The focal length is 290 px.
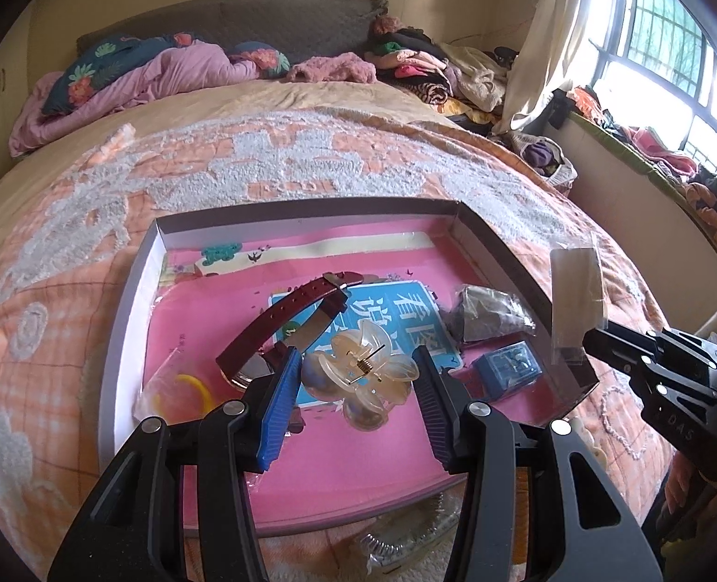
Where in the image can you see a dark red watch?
[285, 323]

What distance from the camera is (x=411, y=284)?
22.9 cm

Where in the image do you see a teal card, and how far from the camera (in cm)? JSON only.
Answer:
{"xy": [401, 309], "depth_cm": 20.8}

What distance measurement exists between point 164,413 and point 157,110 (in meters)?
1.022

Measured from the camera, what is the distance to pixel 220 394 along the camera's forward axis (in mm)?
145

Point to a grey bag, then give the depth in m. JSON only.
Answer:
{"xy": [490, 314], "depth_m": 0.183}

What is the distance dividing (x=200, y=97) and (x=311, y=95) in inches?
17.07

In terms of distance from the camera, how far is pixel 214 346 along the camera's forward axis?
166mm

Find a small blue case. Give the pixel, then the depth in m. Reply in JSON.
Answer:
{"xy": [509, 368], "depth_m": 0.159}

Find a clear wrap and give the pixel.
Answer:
(187,389)

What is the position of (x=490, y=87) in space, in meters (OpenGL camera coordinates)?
(0.737, 1.124, -1.163)

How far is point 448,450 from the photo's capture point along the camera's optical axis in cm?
6.7

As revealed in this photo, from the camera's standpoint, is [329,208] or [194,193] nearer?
[329,208]

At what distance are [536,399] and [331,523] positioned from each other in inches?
6.45

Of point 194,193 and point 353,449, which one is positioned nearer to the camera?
point 353,449

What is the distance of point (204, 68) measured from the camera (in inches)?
32.11

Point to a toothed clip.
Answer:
[401, 541]

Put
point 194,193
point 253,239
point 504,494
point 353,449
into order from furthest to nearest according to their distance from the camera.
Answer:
point 194,193
point 253,239
point 353,449
point 504,494

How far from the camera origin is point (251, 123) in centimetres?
47.5

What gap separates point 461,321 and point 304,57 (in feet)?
6.126

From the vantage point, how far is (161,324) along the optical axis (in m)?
0.168

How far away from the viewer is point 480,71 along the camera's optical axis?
3.739 feet

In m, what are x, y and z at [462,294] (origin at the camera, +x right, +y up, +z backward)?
(0.072, -0.003, -0.190)
